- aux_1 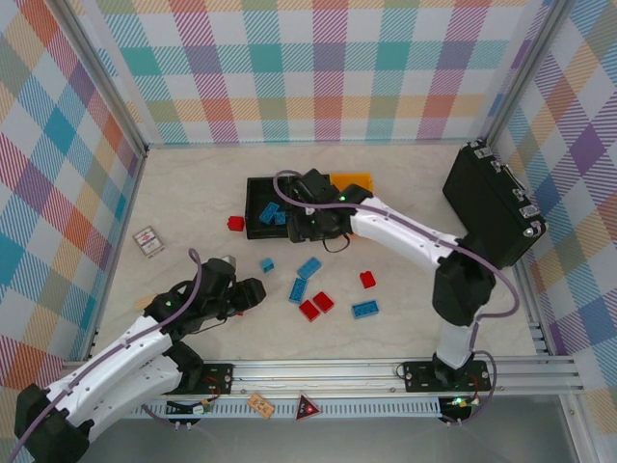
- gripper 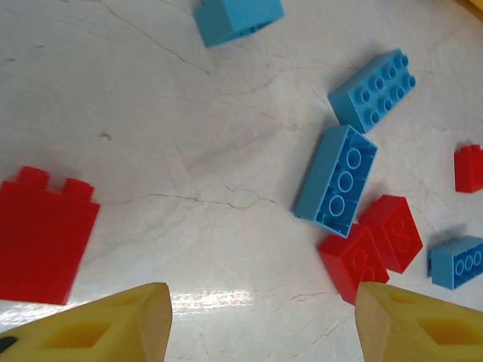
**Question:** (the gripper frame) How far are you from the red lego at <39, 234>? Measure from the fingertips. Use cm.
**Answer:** 8.1 centimeters

